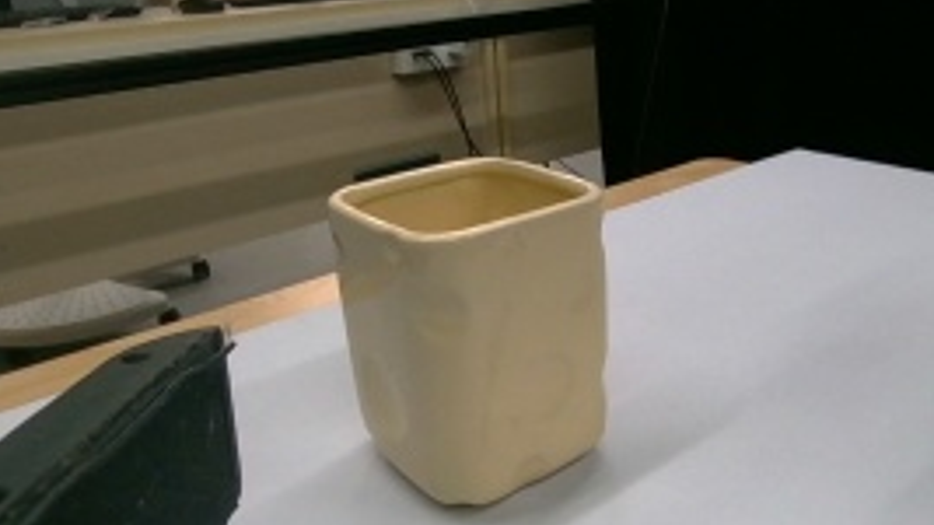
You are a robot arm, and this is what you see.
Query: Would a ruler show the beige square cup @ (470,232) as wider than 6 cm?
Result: Yes
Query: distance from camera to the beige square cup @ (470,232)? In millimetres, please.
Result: Roughly 231 mm
